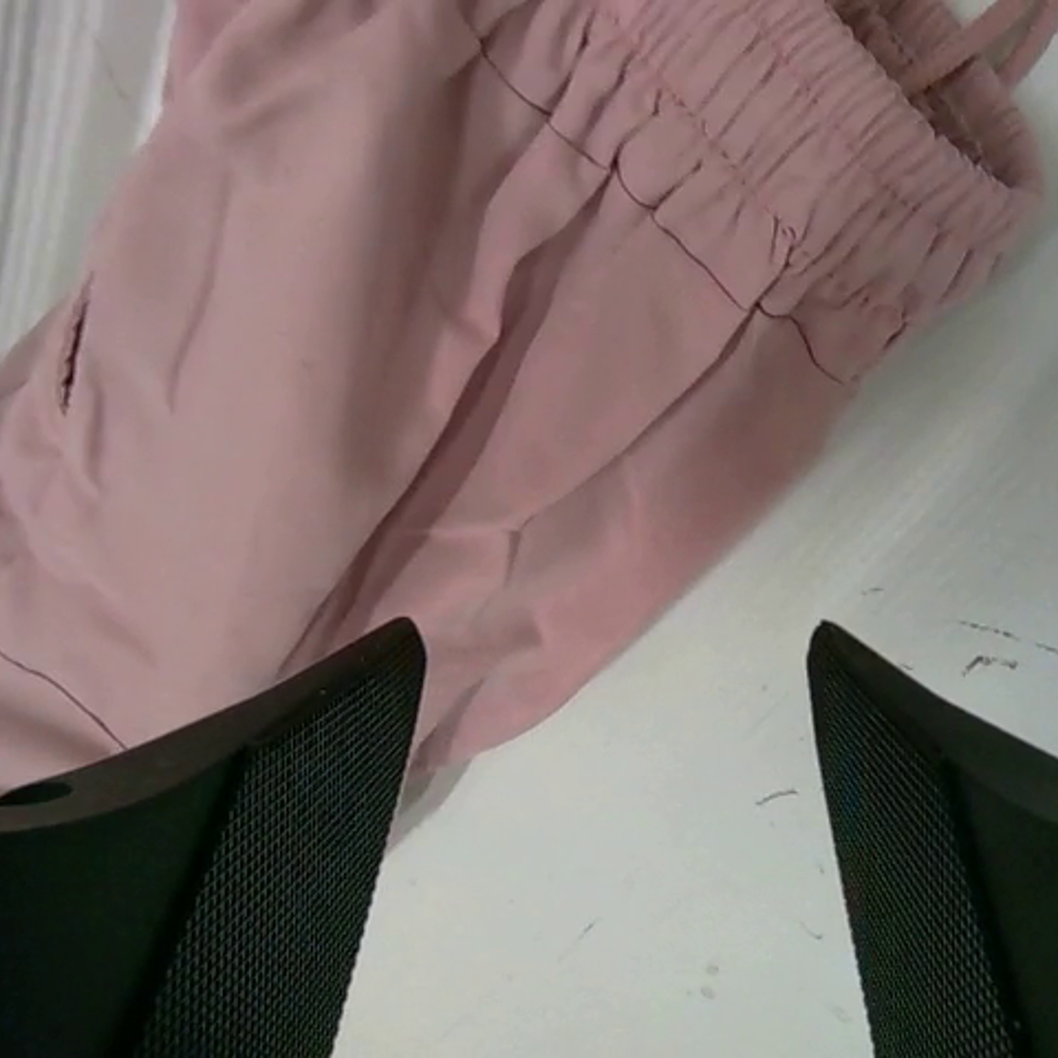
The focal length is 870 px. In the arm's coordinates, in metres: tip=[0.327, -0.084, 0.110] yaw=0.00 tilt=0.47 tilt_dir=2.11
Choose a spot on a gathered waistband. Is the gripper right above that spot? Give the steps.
Gathered waistband: pixel (803, 199)
Where the gripper would land: (720, 434)
Error right in the image ≈ 0.022 m
Error up in the image ≈ 0.066 m
Image right, in the arm's axes = (cos(yaw), sin(yaw)) = (cos(0.00), sin(0.00)) = (1.000, 0.000)
Image up, in the arm's axes = (-sin(yaw), cos(yaw)) = (0.000, 1.000)
Move = error right × image right + error up × image up = 0.022 × (1.000, 0.000) + 0.066 × (0.000, 1.000) = (0.022, 0.066) m
Goal = tip + move = (0.327, -0.084) + (0.022, 0.066) = (0.349, -0.018) m
Length of the move = √(0.022² + 0.066²) = 0.070 m
Lined up (within 0.02 m)? 0.070 ≥ 0.02, so no
